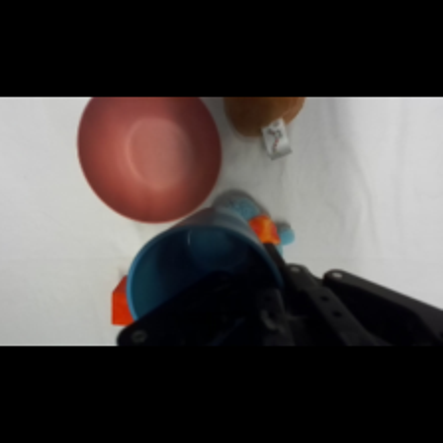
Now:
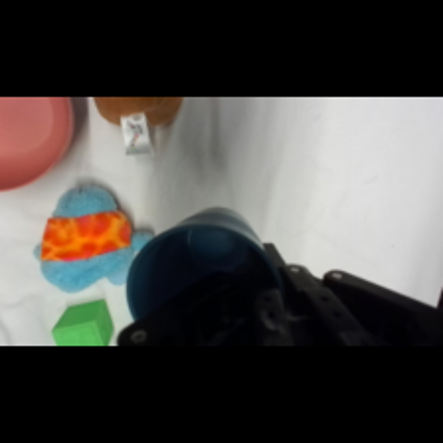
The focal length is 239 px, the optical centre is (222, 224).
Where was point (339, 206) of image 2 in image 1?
out of view
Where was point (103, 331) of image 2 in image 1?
hidden
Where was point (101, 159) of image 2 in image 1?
[234, 172]
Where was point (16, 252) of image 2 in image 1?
hidden
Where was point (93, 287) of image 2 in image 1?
hidden
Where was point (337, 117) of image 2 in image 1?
out of view
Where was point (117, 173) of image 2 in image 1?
[249, 180]
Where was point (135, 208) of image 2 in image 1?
[269, 208]
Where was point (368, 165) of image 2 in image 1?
out of view
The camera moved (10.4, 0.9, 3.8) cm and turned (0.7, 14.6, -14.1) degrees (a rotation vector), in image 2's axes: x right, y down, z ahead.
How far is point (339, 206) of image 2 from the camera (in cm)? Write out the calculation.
In image 1: out of view, so can't triangulate
Depth by eye ≈ 39.3 cm
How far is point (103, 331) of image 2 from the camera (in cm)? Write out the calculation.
In image 1: hidden, so can't triangulate
Depth by eye ≈ 33.7 cm
